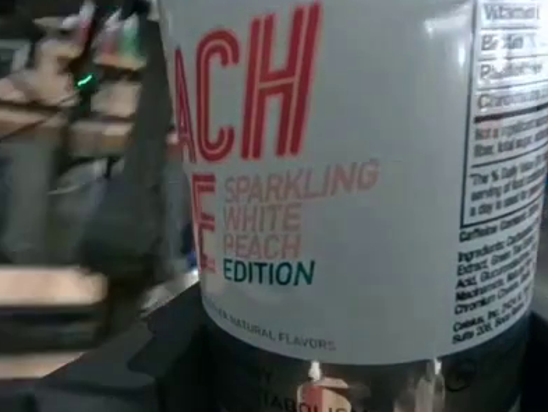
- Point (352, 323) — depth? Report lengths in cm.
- 6.1 centimeters from the camera.
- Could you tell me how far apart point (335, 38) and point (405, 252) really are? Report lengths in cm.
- Looks like 2.8 centimeters.
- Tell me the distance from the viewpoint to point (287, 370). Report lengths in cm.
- 6.6 centimeters from the camera.
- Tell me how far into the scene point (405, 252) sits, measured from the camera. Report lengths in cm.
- Around 5.9 centimeters.
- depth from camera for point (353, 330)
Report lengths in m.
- Estimated at 0.061 meters.
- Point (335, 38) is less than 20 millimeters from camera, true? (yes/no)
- No.
